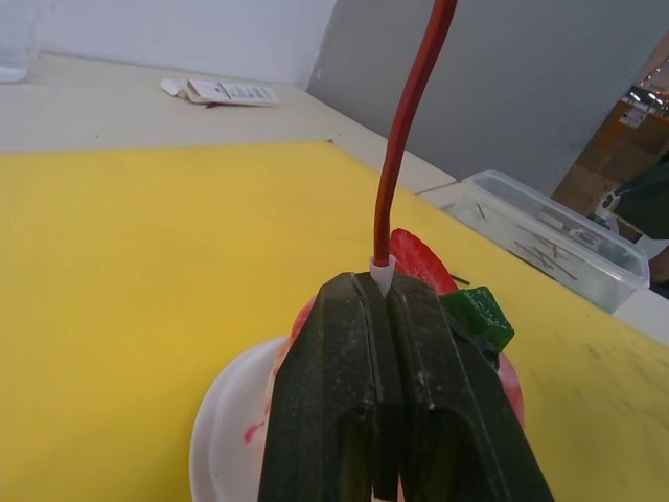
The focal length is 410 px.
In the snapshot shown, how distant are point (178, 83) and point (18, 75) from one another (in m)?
0.195

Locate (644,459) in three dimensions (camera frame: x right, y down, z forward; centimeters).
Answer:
(18.1, 12.1, 23.5)

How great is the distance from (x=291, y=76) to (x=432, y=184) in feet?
1.386

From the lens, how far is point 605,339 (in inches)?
14.00

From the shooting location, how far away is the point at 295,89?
0.856 m

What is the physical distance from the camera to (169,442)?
14.7cm

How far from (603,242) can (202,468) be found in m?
0.527

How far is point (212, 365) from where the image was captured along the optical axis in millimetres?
184

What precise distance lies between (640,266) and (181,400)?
19.67 inches

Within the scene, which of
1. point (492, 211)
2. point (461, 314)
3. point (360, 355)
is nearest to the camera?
point (360, 355)

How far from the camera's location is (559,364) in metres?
0.292

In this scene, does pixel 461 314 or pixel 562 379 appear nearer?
pixel 461 314

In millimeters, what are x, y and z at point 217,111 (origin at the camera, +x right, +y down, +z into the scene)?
(-149, -180, 537)

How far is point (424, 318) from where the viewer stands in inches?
2.74

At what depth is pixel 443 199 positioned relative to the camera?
0.567 meters

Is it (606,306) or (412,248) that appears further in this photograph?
(606,306)

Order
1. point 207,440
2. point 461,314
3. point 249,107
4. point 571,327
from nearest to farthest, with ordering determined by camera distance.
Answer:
point 461,314
point 207,440
point 571,327
point 249,107

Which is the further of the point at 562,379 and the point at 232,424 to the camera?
the point at 562,379

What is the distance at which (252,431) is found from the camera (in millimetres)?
146

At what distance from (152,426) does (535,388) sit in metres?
0.222

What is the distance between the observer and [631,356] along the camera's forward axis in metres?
0.346

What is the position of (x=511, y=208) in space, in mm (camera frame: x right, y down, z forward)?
(198, -45, 453)

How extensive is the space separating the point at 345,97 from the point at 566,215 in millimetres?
506
